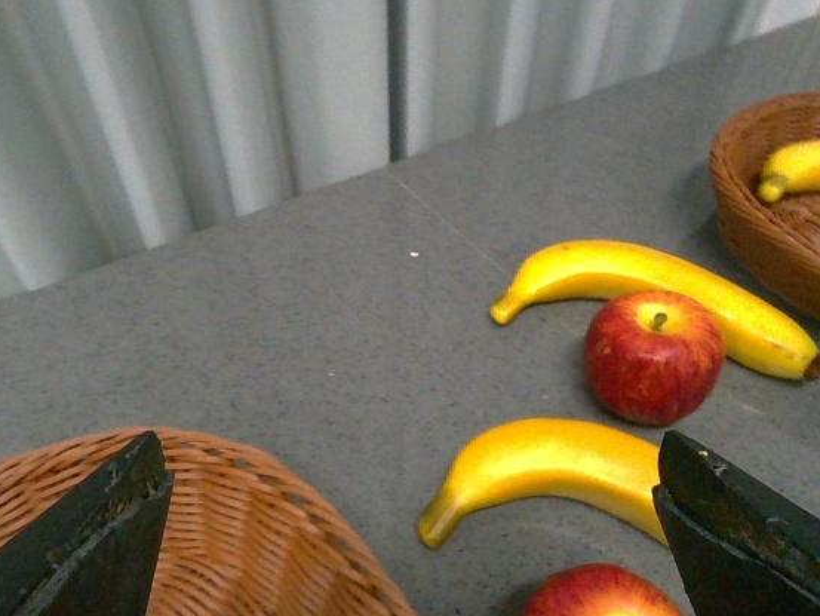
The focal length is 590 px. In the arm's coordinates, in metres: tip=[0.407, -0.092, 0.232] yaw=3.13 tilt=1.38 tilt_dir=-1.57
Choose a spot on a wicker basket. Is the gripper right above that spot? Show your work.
Wicker basket: pixel (266, 578)
Going straight down, the gripper lands: below the image
Error right in the image ≈ -0.057 m
Error up in the image ≈ 0.060 m
Image right, in the arm's axes = (cos(yaw), sin(yaw)) = (cos(3.13), sin(3.13)) = (-1.000, 0.012)
Image up, in the arm's axes = (-sin(yaw), cos(yaw)) = (-0.012, -1.000)
Move = error right · image right + error up · image up = -0.057 · (-1.000, 0.012) + 0.060 · (-0.012, -1.000) = (0.056, -0.061) m
Target = tip + move = (0.407, -0.092) + (0.056, -0.061) = (0.463, -0.153) m
Distance to move = √(0.056² + (-0.061)²) = 0.083 m
Lined up (within 0.02 m)? 0.083 ≥ 0.02, so no
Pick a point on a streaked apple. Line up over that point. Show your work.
Streaked apple: pixel (654, 351)
Going straight down, the gripper lands: below the image
Error right in the image ≈ 0.142 m
Error up in the image ≈ 0.156 m
Image right, in the arm's axes = (cos(yaw), sin(yaw)) = (cos(3.13), sin(3.13)) = (-1.000, 0.012)
Image up, in the arm's axes = (-sin(yaw), cos(yaw)) = (-0.012, -1.000)
Move = error right · image right + error up · image up = 0.142 · (-1.000, 0.012) + 0.156 · (-0.012, -1.000) = (-0.144, -0.154) m
Target = tip + move = (0.407, -0.092) + (-0.144, -0.154) = (0.263, -0.246) m
Distance to move = √((-0.144)² + (-0.154)²) = 0.211 m
Lined up to begin with (within 0.02 m)? 0.211 ≥ 0.02, so no
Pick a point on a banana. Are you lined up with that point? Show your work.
Banana: pixel (767, 340)
Going straight down, the gripper lands: below the image
Error right in the image ≈ 0.232 m
Error up in the image ≈ 0.191 m
Image right, in the arm's axes = (cos(yaw), sin(yaw)) = (cos(3.13), sin(3.13)) = (-1.000, 0.012)
Image up, in the arm's axes = (-sin(yaw), cos(yaw)) = (-0.012, -1.000)
Move = error right · image right + error up · image up = 0.232 · (-1.000, 0.012) + 0.191 · (-0.012, -1.000) = (-0.234, -0.188) m
Target = tip + move = (0.407, -0.092) + (-0.234, -0.188) = (0.173, -0.280) m
Distance to move = √((-0.234)² + (-0.188)²) = 0.300 m
Lined up (within 0.02 m)? 0.300 ≥ 0.02, so no
